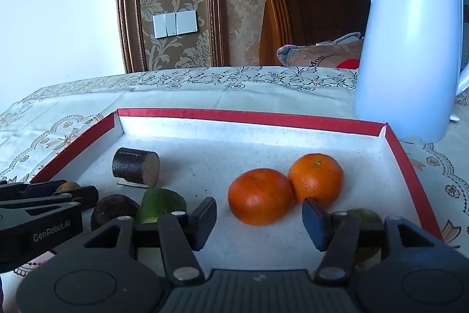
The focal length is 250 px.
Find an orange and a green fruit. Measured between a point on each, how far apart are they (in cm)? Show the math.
Orange: pixel (260, 196), depth ≈ 15.6 cm
Green fruit: pixel (160, 202), depth ≈ 14.9 cm
Gap across the image ≈ 6.5 cm
Depth gap = 15.6 − 14.9 = 0.7 cm
Total distance = √(gap across the image² + depth gap²) = √(6.5² + 0.7²) = 6.5 cm
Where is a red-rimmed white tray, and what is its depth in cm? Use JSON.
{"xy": [202, 147], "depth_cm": 25.5}
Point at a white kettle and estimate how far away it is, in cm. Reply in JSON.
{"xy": [410, 78], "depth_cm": 24.6}
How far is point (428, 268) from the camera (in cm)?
5.0
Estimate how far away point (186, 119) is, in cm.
26.3
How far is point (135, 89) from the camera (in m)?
0.439
